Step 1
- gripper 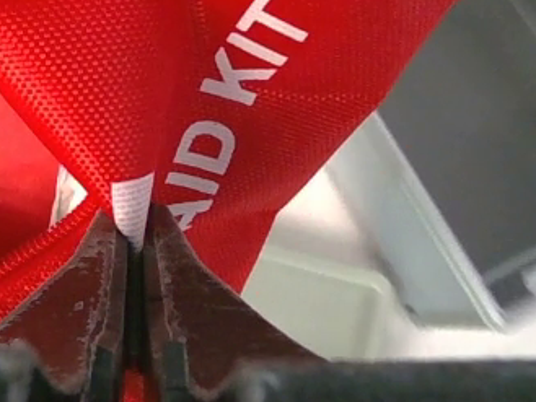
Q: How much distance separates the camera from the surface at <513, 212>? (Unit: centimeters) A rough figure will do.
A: Maybe 42 cm.
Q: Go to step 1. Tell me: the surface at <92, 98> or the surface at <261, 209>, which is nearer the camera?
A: The surface at <92, 98> is closer to the camera.
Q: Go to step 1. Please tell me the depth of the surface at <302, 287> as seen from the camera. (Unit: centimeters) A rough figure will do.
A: Roughly 40 cm from the viewpoint.
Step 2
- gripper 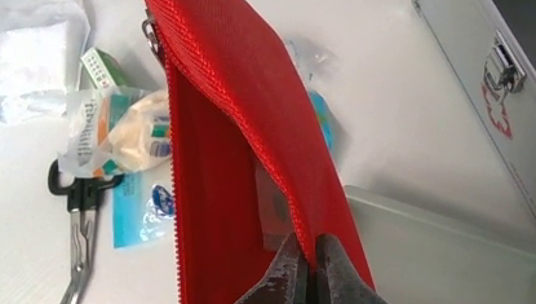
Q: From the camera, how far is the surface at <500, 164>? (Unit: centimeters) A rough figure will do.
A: It's about 37 cm away.
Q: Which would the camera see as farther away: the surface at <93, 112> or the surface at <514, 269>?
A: The surface at <93, 112> is deeper.
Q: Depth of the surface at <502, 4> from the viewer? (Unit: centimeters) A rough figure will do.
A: The depth is 41 cm.
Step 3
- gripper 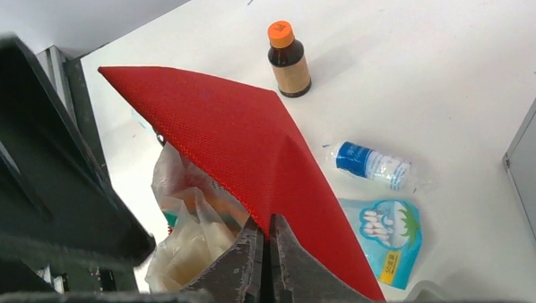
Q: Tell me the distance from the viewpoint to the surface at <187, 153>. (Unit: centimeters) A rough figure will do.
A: It's roughly 13 cm from the lens.
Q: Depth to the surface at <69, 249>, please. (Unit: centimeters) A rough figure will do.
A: Maybe 11 cm.
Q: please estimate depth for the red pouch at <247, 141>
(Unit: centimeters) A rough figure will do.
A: Estimated at 15 cm.
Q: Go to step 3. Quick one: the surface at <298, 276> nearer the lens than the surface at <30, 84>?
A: yes
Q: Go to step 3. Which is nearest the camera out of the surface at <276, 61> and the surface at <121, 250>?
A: It looks like the surface at <121, 250> is nearer.
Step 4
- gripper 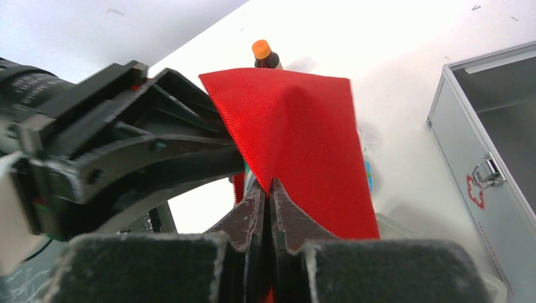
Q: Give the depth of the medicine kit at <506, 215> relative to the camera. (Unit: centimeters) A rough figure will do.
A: It's 25 cm away.
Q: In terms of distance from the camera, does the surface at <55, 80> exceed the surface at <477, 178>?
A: no
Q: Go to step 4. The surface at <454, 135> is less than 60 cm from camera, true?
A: yes
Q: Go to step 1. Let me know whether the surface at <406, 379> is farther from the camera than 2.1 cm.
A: yes
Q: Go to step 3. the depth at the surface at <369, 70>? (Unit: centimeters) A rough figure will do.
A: Somewhere near 51 cm.
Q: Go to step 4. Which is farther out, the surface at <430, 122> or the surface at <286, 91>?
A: The surface at <430, 122> is the farther one.
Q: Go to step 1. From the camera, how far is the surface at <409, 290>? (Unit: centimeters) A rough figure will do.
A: Somewhere near 38 cm.
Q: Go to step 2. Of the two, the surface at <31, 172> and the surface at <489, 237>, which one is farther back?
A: Probably the surface at <31, 172>.
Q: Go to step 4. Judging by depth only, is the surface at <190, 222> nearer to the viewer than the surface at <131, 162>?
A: no
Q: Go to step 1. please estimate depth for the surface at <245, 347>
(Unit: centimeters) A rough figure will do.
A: Maybe 8 cm.
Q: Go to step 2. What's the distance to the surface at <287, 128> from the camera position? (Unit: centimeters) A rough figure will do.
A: Roughly 15 cm.
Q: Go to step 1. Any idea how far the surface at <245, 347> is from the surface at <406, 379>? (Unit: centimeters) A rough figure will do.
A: Roughly 4 cm.
